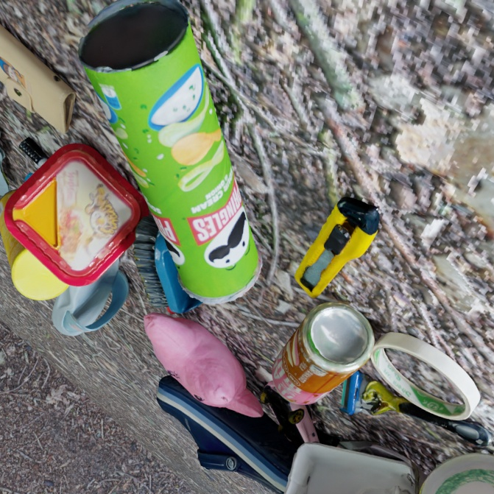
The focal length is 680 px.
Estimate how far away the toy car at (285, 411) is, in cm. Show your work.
Edge pixels: (269, 383), (308, 442)
True span parallel to the image plane ≈ 8.5 cm
Span in pixels = sqrt((308 - 269)^2 + (442 - 383)^2) = 71 px
Depth = focal length * true span / span in pixels = 680 * 8.5 / 71 = 81.4 cm
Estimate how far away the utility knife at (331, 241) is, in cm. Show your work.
Edge pixels: (366, 202), (309, 296)
True span parallel to the image plane ≈ 7.7 cm
Span in pixels = sqrt((366 - 309)^2 + (296 - 202)^2) = 110 px
Depth = focal length * true span / span in pixels = 680 * 7.7 / 110 = 47.6 cm
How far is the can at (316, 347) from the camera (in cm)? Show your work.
Edge pixels: (357, 310), (288, 401)
True span parallel to the image plane ≈ 9.9 cm
Span in pixels = sqrt((357 - 288)^2 + (401 - 310)^2) = 114 px
Depth = focal length * true span / span in pixels = 680 * 9.9 / 114 = 59.1 cm
